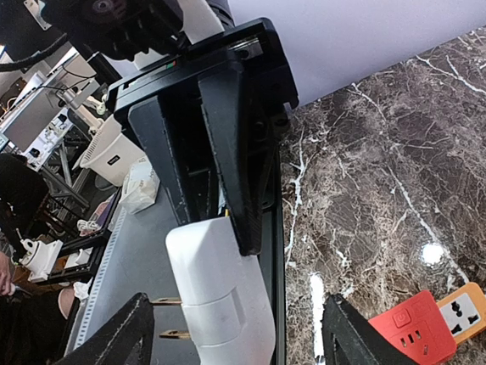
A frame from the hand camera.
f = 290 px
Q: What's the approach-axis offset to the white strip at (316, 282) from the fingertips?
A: About 7.1 inches
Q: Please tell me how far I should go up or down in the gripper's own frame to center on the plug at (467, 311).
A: Down by 4.7 inches
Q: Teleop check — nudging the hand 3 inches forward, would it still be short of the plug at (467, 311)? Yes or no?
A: No
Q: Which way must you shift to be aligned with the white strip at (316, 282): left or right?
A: Right
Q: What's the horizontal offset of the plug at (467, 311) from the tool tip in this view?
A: Right by 8.4 inches
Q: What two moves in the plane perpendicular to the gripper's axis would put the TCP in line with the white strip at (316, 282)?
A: Right by 3.9 inches; down by 7.7 inches
